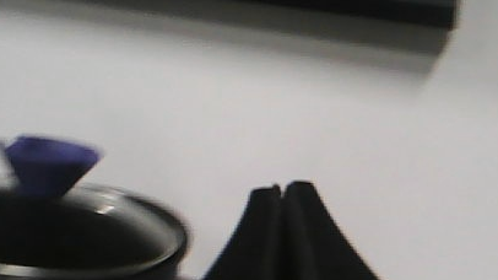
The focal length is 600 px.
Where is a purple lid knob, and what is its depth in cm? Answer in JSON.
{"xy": [48, 165], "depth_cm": 36.5}
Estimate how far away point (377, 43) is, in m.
0.59
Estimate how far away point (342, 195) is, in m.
0.61
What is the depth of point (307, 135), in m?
0.61
